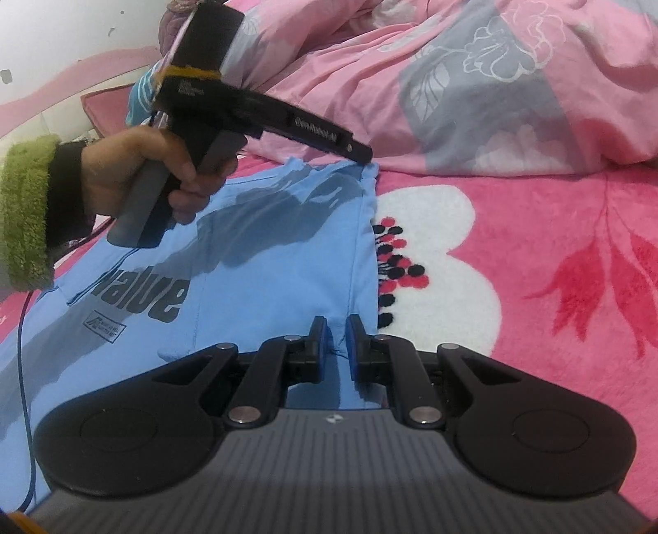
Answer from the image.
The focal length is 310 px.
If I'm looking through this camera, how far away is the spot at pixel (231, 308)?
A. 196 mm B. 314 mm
A. 196 mm
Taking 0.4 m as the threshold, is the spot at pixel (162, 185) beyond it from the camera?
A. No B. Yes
A. No
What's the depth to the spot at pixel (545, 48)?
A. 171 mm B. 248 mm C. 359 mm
A. 171 mm
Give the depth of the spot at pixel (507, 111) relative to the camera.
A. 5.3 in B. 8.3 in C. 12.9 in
B. 8.3 in
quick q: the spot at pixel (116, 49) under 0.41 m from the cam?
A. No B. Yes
A. No
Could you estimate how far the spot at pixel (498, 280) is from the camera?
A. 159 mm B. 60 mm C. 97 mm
A. 159 mm
